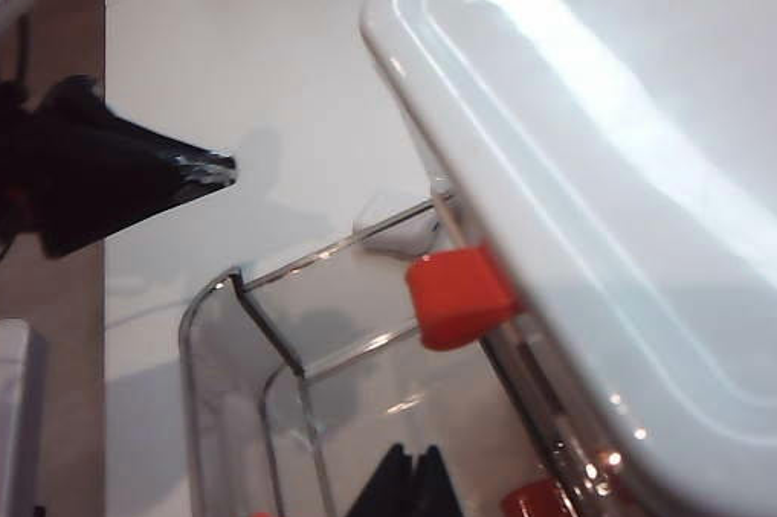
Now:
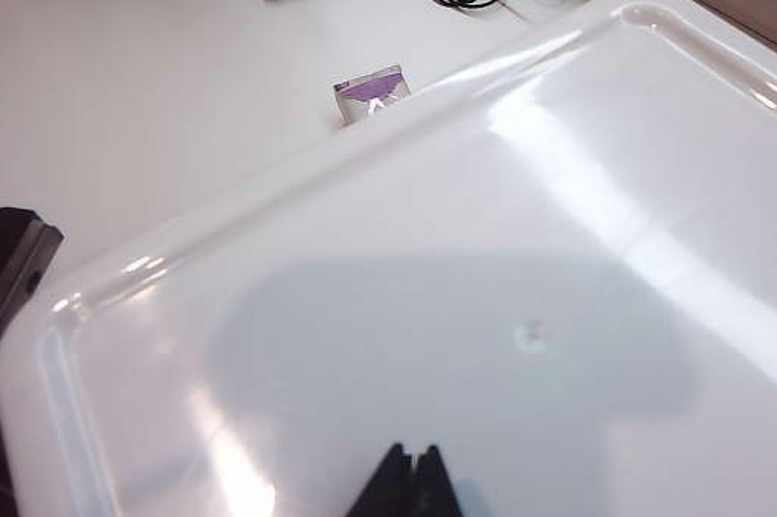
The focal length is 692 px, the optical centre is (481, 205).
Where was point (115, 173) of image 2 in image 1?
[327, 109]
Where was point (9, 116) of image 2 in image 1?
[237, 64]
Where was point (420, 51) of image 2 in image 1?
hidden
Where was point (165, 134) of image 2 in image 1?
[371, 78]
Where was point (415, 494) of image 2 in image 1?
on the gripper
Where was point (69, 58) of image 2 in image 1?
[288, 19]
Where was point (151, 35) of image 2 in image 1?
out of view
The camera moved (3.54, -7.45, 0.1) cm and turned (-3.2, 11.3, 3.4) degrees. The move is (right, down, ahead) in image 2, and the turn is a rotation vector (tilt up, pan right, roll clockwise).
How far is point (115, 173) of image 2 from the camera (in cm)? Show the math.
Same point in image 1: (327, 109)
Lens distortion: small
With the camera's turn undone = (327, 109) rotated by (3.2, -11.3, -3.4) degrees = (166, 76)
Parallax in y = 76 - 173 = -97 px
Pixels from centre = 76 - 205 = -129 px
Depth = (focal length * move down - pixels from centre * move ahead) / parallax = (692 * (-7.45) - (-129) * 0.1) / (-97) = (-5155.4 - (-12.9)) / (-97) = -5142.5 / (-97) = 53.0 cm
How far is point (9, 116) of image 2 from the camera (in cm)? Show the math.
Same point in image 1: (237, 64)
Lens distortion: small
With the camera's turn undone = (237, 64) rotated by (3.2, -11.3, -3.4) degrees = (55, 28)
Parallax in y = 28 - 116 = -88 px
Pixels from centre = 28 - 205 = -177 px
Depth = (focal length * move down - pixels from centre * move ahead) / parallax = (692 * (-7.45) - (-177) * 0.1) / (-88) = (-5155.4 - (-17.7)) / (-88) = -5137.7 / (-88) = 58.4 cm
